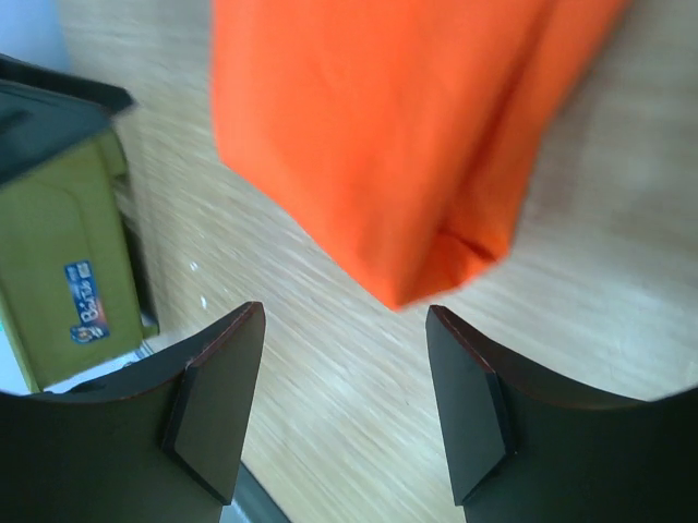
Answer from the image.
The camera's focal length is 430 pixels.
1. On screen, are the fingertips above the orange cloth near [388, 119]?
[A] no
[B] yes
A
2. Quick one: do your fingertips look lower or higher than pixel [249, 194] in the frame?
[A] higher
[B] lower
B
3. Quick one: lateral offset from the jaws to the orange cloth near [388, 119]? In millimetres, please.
right by 17 mm
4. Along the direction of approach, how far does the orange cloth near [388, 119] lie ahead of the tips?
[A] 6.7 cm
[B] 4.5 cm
A
